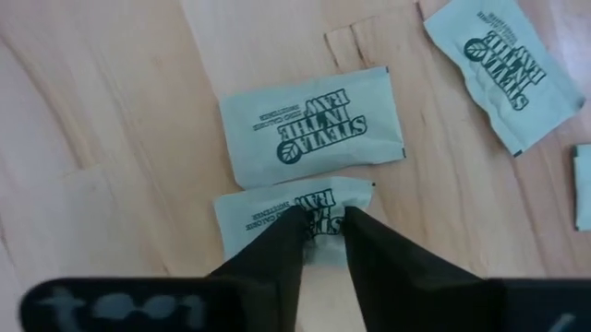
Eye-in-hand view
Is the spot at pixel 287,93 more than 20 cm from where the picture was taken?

No.

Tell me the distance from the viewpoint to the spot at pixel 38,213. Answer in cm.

8.8 cm or so.

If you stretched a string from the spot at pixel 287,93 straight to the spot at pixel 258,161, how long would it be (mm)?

I get 23 mm.

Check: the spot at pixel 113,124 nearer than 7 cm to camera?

No.

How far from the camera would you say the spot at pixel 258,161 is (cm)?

Roughly 9.4 cm from the viewpoint.

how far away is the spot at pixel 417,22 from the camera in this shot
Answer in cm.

9.6 cm or so.

